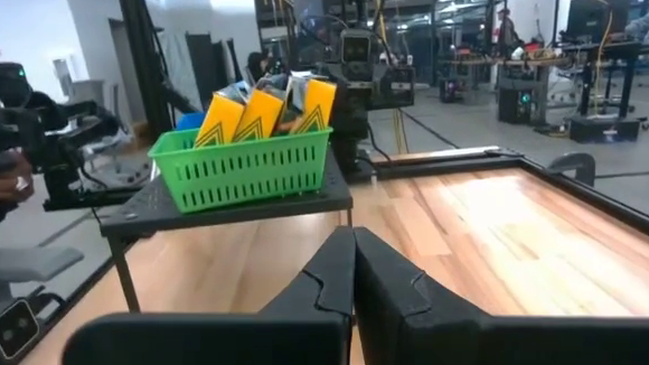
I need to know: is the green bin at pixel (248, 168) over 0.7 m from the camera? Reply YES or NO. NO
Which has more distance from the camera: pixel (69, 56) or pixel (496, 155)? pixel (69, 56)
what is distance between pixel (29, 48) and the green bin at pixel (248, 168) around 4.4 m
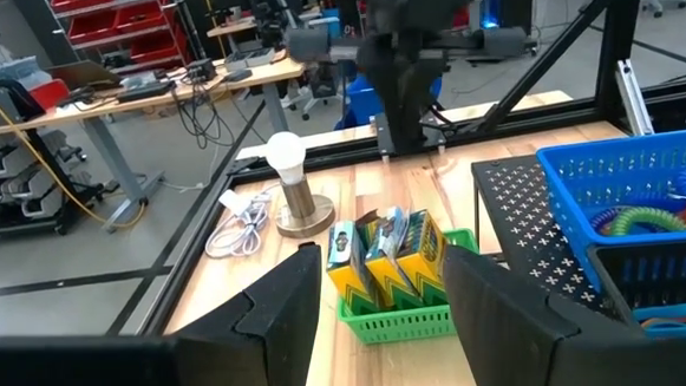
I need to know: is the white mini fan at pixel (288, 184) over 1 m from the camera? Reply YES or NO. NO
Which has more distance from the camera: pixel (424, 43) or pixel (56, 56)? pixel (56, 56)
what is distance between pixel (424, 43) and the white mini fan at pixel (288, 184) around 0.4 m
